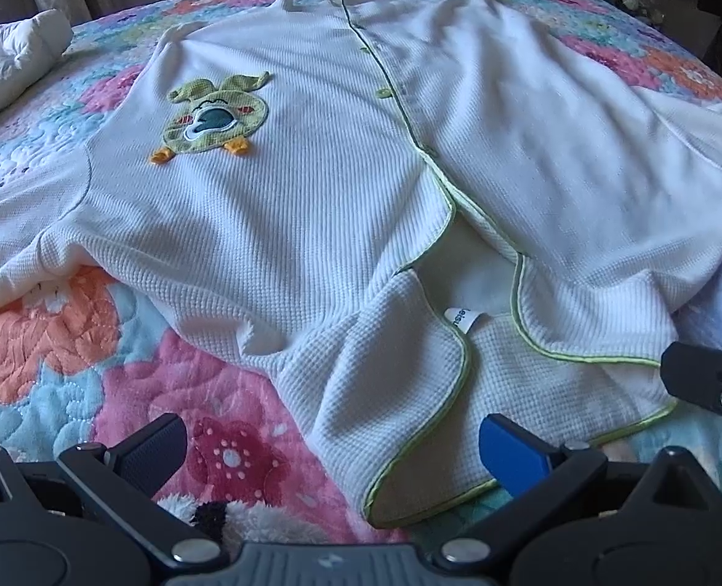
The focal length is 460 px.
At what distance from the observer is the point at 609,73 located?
1.270ft

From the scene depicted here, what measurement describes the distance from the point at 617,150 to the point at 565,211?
103 mm

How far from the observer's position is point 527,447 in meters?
0.110

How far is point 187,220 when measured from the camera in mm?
276

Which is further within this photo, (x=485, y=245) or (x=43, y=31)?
(x=43, y=31)

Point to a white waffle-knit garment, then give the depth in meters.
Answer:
(273, 239), 0.266 meters

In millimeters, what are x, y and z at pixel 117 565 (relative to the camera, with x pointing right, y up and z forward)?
(-34, -38, 50)

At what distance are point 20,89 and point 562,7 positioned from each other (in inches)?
35.62

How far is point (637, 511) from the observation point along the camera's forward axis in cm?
6.3

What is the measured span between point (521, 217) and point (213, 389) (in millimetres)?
203

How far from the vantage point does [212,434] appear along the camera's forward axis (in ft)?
0.635

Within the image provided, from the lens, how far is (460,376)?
0.198m

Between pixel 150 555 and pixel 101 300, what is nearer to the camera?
pixel 150 555

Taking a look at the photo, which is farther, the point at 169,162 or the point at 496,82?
the point at 496,82

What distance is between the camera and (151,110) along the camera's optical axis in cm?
38.7

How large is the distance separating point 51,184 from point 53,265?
121mm

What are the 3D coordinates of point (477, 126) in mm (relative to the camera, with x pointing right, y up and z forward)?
(92, 129, 335)

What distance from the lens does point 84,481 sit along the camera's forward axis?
0.235 ft
